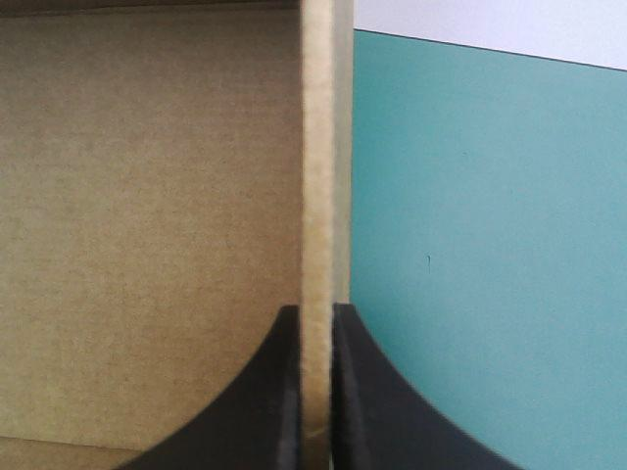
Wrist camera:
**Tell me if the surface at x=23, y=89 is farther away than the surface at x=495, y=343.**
No.

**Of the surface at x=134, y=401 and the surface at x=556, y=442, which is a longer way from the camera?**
The surface at x=556, y=442.

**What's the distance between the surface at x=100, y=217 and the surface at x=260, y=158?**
Around 64 mm.

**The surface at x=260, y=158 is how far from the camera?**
Around 177 mm.

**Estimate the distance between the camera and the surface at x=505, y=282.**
Around 381 mm.

